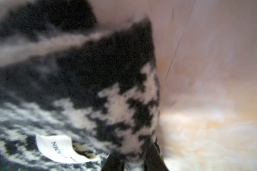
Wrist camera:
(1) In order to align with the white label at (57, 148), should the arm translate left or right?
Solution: left
